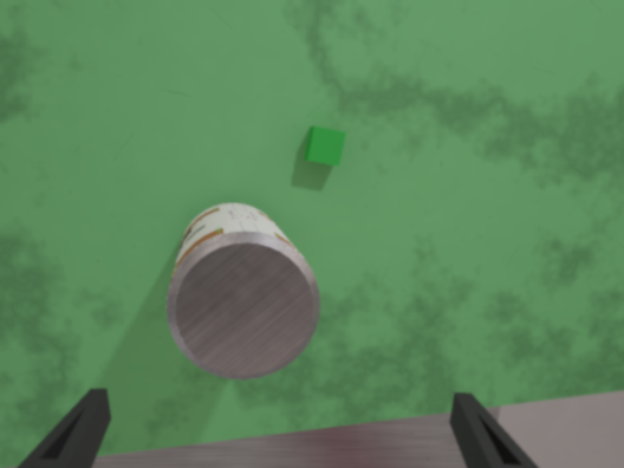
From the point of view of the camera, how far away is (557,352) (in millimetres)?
401

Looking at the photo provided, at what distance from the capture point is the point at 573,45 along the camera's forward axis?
1.201 feet

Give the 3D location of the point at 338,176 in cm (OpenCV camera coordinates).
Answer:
(1.6, -3.6, 35.1)

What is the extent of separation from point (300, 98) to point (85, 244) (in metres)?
0.159

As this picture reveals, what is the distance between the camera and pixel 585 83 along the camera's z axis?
37.2 cm

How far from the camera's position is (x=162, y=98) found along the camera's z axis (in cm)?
32.3

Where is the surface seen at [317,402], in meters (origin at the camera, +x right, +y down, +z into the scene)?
(0.003, 0.116, 0.373)

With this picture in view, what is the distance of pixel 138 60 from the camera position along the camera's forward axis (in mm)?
318

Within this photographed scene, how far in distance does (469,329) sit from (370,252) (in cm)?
9.2

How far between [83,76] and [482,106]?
9.66 inches

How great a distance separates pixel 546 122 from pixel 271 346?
0.820ft

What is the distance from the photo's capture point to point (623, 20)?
1.213 ft

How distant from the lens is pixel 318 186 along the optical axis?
34.9cm

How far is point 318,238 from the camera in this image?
1.164 ft
